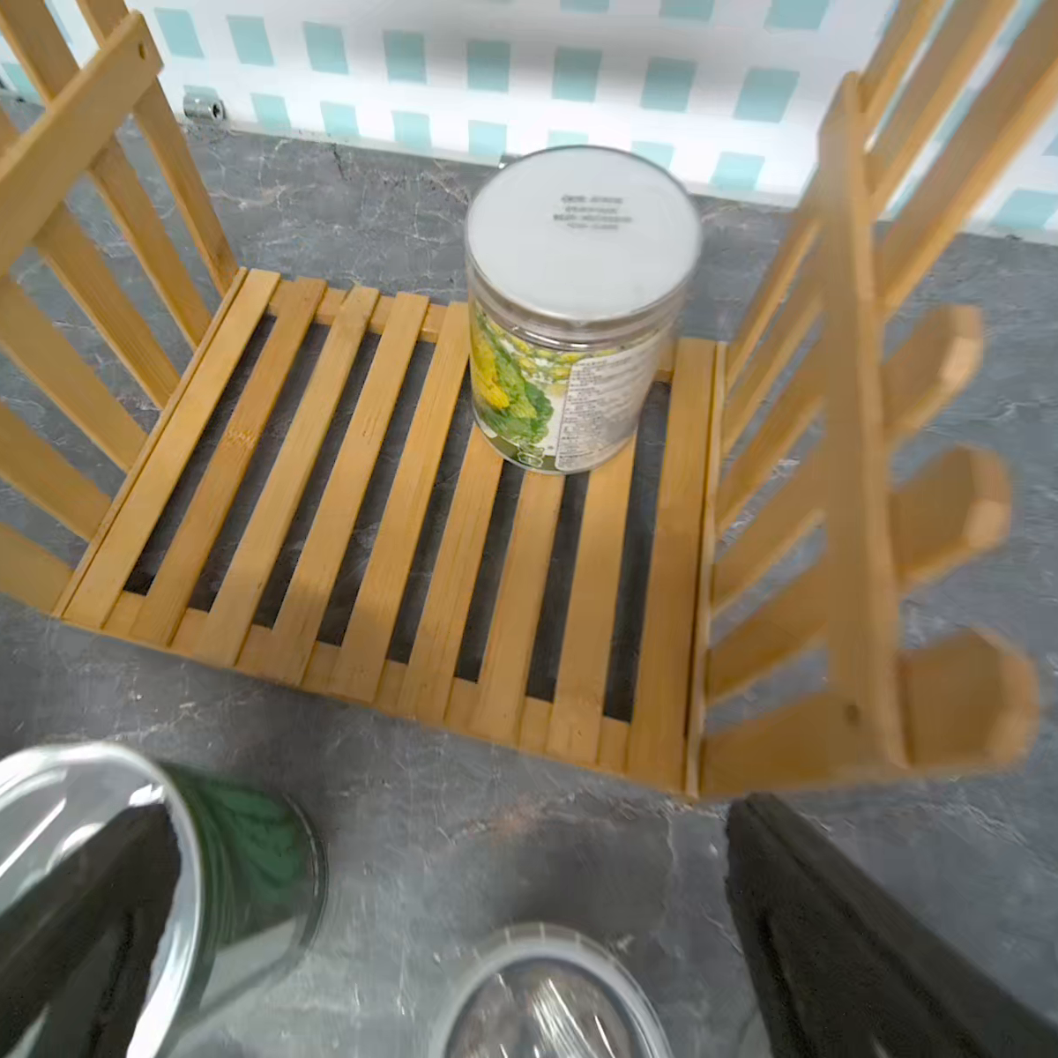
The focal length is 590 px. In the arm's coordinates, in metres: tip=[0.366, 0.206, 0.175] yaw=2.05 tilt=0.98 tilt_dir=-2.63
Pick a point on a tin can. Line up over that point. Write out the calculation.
Tin can: pixel (581, 222)
Spot straight below the gripper: (473, 866)
Error right in the image ≈ 0.045 m
Error up in the image ≈ 0.193 m
Image right, in the arm's axes = (cos(yaw), sin(yaw)) = (cos(2.05), sin(2.05)) = (-0.461, 0.887)
Image up, in the arm's axes = (-sin(yaw), cos(yaw)) = (-0.887, -0.461)
Move = error right × image right + error up × image up = 0.045 × (-0.461, 0.887) + 0.193 × (-0.887, -0.461) = (-0.192, -0.049) m
New position = tip + move = (0.366, 0.206) + (-0.192, -0.049) = (0.174, 0.157) m
Length of the move = √((-0.192)² + (-0.049)²) = 0.198 m
Lined up already (within 0.02 m)? 0.198 ≥ 0.02, so no
